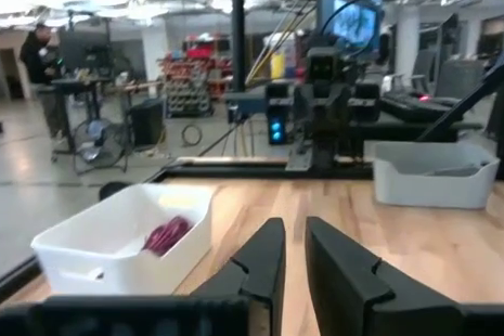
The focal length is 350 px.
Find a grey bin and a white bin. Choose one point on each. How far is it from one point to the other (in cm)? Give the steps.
Grey bin: pixel (434, 183), depth ≈ 44.6 cm
White bin: pixel (134, 210), depth ≈ 43.0 cm
Offset in the image plane ≈ 37.7 cm
Depth offset = 44.6 − 43.0 = 1.6 cm
Straight-line distance = √(offset in the image plane² + depth offset²) = √(37.7² + 1.6²) = 37.7 cm
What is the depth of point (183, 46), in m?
3.799
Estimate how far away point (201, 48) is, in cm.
377.7
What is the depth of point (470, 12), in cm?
289.7
